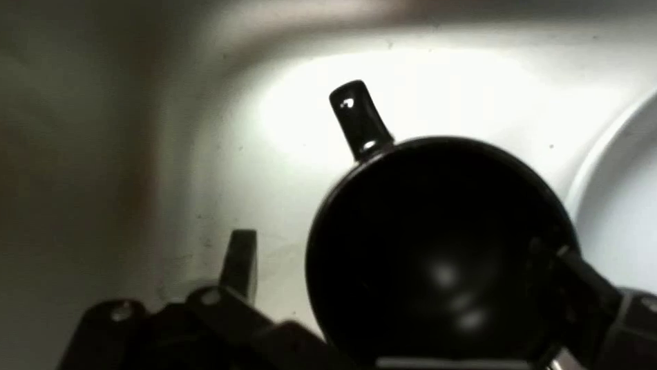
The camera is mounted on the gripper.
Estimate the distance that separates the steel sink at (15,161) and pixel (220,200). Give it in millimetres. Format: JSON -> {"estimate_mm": 115}
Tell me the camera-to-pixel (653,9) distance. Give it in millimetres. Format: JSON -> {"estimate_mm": 254}
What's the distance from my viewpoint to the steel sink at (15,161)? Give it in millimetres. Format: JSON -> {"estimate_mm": 209}
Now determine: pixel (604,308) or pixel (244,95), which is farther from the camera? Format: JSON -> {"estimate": "pixel (244,95)"}
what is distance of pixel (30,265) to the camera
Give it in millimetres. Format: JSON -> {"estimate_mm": 223}
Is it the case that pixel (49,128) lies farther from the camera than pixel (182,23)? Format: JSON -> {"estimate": false}
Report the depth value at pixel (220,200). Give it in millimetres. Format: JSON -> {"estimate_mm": 297}
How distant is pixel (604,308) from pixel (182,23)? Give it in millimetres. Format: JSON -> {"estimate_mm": 241}
